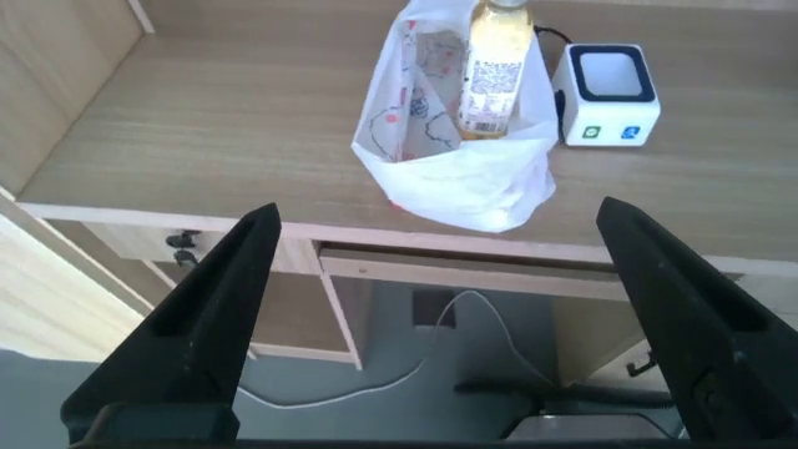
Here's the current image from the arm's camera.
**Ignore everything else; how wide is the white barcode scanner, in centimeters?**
9.4 centimeters

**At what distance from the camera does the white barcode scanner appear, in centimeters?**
45.0 centimeters

